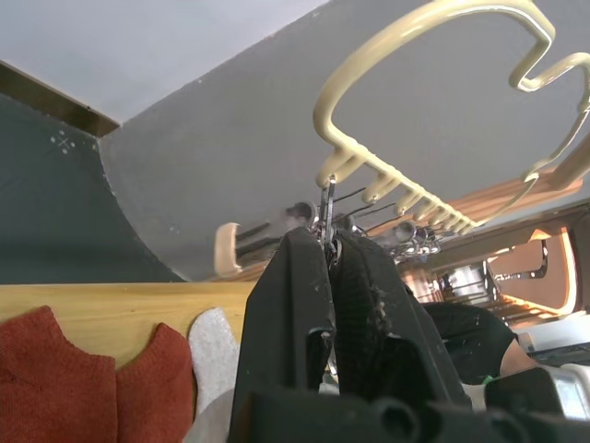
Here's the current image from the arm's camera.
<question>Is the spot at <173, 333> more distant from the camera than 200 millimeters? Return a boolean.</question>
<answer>True</answer>
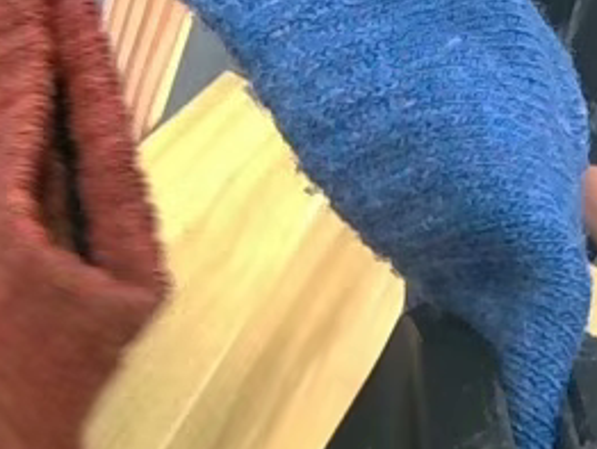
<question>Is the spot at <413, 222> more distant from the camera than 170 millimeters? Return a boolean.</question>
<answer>False</answer>
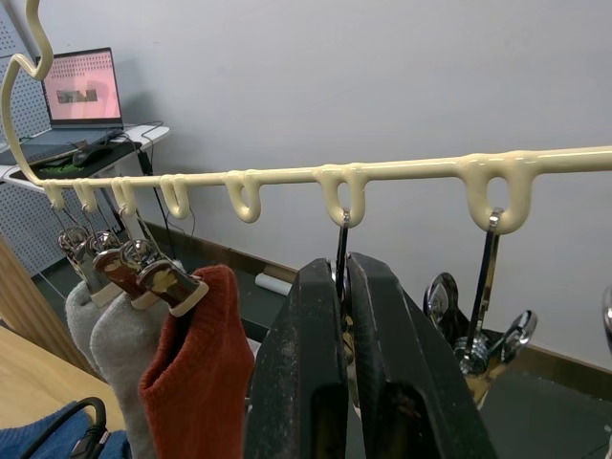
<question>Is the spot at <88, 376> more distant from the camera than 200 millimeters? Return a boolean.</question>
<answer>True</answer>
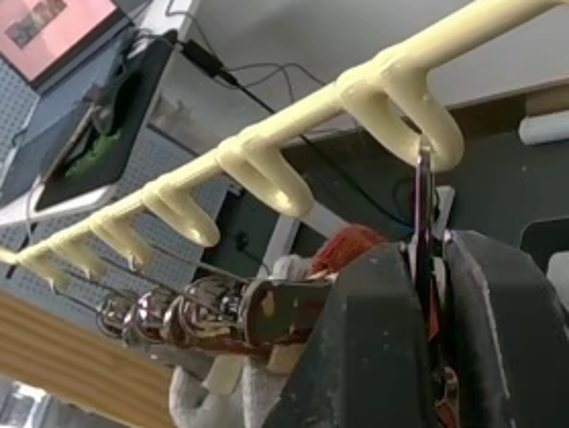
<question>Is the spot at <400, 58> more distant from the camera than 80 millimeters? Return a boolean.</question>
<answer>True</answer>
